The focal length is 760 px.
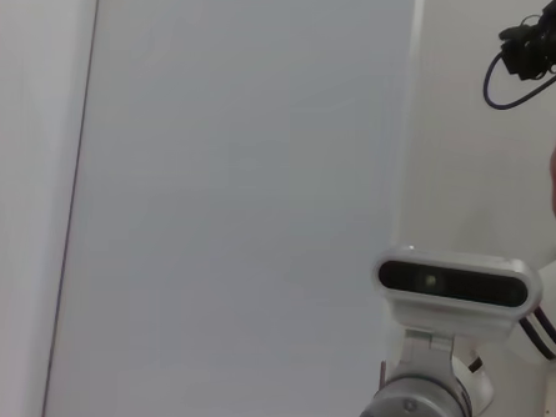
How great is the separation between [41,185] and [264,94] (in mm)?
262

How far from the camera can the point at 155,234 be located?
86.4 cm

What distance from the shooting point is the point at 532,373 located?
160.2 centimetres

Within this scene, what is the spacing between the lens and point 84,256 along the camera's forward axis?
2.875ft

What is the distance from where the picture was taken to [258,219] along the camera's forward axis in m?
0.845

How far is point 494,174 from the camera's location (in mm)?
1625

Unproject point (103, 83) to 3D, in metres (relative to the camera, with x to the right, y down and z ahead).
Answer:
(-0.204, -0.147, 0.886)

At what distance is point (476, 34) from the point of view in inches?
65.01

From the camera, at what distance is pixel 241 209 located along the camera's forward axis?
0.849 m

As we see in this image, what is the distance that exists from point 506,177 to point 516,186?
0.090 feet

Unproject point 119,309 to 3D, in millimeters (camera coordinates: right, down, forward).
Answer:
(-179, 114, 866)

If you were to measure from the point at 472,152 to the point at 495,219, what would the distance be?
0.490 feet

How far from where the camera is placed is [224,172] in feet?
2.807

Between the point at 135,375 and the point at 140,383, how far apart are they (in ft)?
0.037

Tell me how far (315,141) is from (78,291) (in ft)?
1.051

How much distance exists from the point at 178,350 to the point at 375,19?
428 mm

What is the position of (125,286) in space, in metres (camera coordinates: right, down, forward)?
(-0.173, 0.089, 0.866)

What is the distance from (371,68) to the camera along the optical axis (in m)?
0.835
